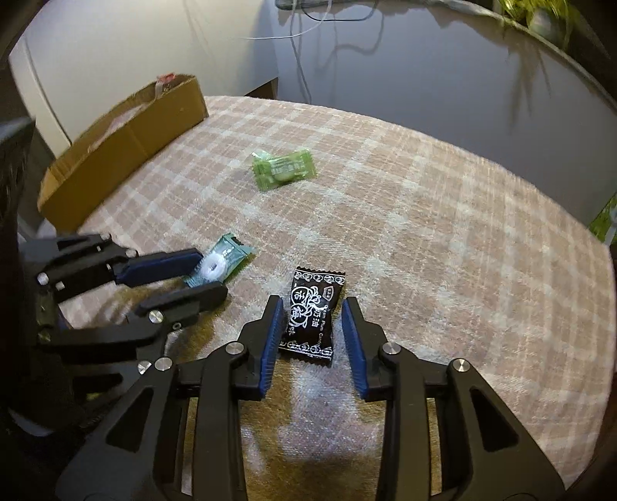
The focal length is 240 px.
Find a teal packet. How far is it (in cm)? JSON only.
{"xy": [228, 253], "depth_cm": 14.7}
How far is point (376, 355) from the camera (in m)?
0.078
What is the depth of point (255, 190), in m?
0.182
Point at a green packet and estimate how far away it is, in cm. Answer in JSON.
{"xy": [273, 171], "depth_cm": 17.9}
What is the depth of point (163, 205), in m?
0.185
